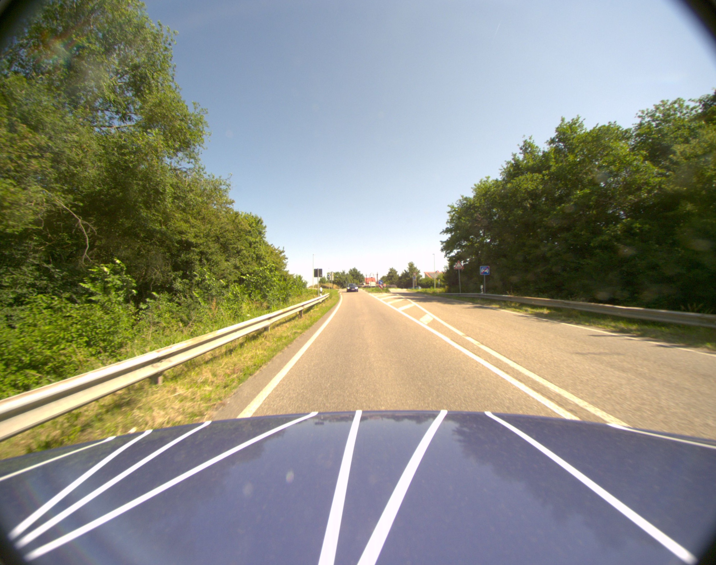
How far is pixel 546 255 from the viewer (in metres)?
17.0

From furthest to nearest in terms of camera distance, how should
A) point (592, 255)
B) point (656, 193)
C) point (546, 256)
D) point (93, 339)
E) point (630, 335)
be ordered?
point (546, 256)
point (592, 255)
point (656, 193)
point (630, 335)
point (93, 339)

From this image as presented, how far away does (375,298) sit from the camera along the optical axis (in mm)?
23450

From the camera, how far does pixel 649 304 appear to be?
10.6 m

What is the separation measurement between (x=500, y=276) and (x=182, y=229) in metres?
23.8

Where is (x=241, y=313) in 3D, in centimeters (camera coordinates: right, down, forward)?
(-566, 137, 1211)

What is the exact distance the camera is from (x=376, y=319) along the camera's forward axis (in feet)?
36.5

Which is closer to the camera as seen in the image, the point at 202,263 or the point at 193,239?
the point at 193,239

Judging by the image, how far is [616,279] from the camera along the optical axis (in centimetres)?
1240

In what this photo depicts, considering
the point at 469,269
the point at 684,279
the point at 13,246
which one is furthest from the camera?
the point at 469,269

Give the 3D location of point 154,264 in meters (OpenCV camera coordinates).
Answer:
(-10.30, -1.04, 12.66)

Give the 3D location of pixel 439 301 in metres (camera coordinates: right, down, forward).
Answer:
(5.97, 1.23, 18.69)

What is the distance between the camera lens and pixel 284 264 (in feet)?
87.8

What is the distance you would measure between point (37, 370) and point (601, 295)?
19646 millimetres

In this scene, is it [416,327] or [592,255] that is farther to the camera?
[592,255]

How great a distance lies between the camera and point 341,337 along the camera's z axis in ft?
25.4

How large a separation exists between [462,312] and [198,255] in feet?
50.4

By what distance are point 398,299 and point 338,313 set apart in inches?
346

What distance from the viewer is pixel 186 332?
8891 millimetres

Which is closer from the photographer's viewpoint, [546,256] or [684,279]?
[684,279]

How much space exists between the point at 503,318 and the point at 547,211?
10771mm

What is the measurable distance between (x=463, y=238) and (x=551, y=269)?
15057mm

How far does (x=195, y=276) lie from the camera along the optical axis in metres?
15.0
